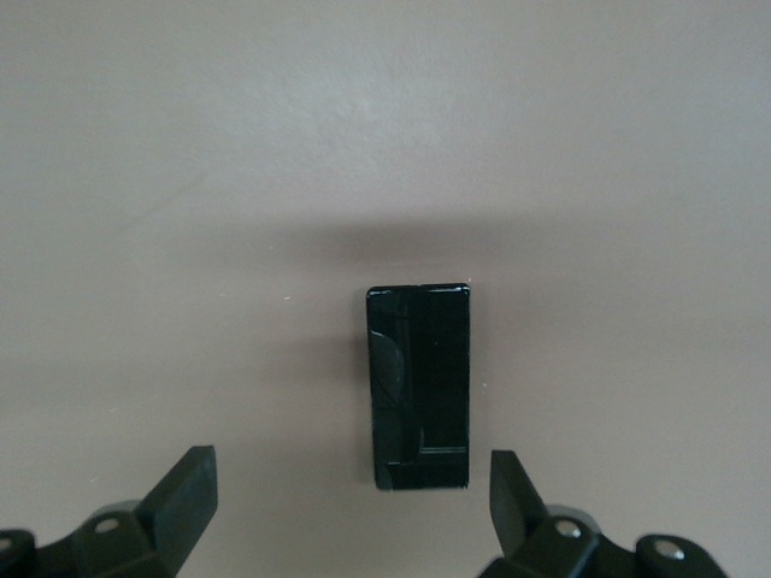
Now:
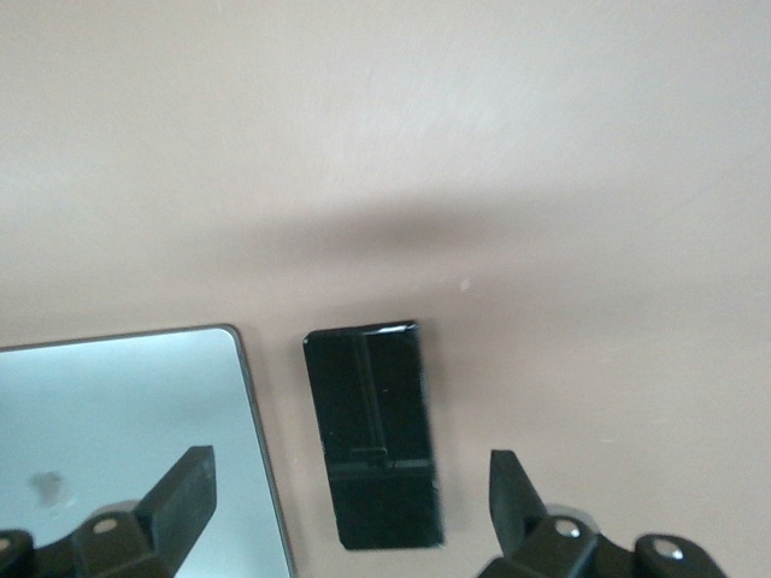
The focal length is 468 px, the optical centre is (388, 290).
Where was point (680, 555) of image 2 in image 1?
on the gripper
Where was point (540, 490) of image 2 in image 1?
[60, 451]
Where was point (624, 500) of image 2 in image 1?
[134, 464]
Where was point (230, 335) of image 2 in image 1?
out of view
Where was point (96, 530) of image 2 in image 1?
on the gripper
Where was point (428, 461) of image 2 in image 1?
out of view
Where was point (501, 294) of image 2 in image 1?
[5, 273]
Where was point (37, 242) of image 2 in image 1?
out of view
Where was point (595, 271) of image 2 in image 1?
[84, 262]
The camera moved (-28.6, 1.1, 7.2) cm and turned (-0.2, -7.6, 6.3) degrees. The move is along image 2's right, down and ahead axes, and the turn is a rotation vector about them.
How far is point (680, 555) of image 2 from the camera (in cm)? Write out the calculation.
Same point in image 1: it moves with the camera, so can't triangulate
Estimated depth ~ 9.3 cm
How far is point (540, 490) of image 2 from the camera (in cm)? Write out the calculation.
Same point in image 1: (60, 451)
Lens distortion: small
Corrected for the turn = (60, 451) rotated by (0.2, 7.6, -6.3) degrees = (163, 466)
Parallax in x = 163 - 540 = -377 px
Pixels from centre = 163 - 388 = -225 px
Depth = (focal length * move right - pixels from centre * move ahead) / parallax = (468 * (-28.6) - (-225) * 7.2) / (-377) = (-13384.8 - (-1620)) / (-377) = -11764.8 / (-377) = 31.2 cm
